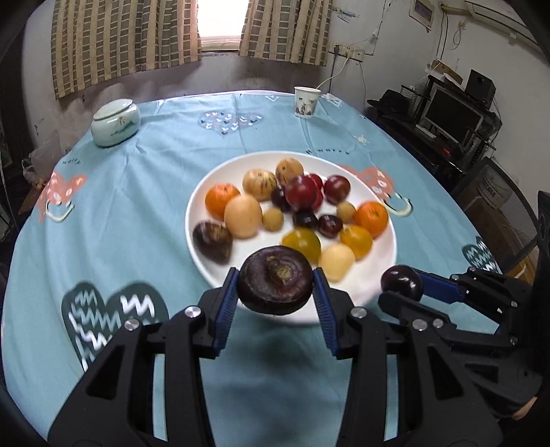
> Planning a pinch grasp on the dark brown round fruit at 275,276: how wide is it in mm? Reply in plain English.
39 millimetres, roughly.
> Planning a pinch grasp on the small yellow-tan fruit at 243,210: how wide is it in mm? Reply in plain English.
About 42 millimetres.
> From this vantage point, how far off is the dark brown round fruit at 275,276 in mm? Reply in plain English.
I'd say 107 millimetres.
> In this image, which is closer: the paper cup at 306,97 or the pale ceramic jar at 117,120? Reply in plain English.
The pale ceramic jar is closer to the camera.
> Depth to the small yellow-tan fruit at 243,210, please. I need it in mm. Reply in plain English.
It's 220 millimetres away.
